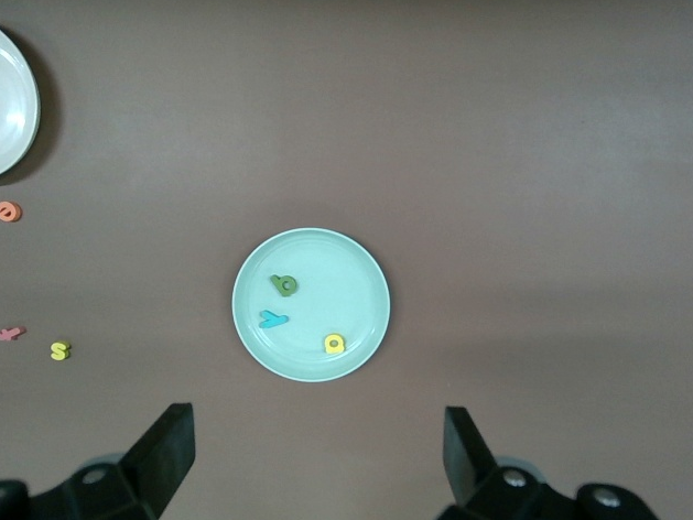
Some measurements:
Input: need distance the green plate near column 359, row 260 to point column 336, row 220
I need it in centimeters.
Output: Somewhere around 5.9 centimeters.
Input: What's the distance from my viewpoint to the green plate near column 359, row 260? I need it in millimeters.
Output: It's about 538 millimeters away.
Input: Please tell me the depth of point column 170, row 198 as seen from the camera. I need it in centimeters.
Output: The depth is 54.8 centimeters.
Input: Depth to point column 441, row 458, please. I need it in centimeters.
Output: Around 58.3 centimeters.
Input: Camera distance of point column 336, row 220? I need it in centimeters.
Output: Looks like 54.6 centimeters.
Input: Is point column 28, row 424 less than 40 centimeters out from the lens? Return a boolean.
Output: false
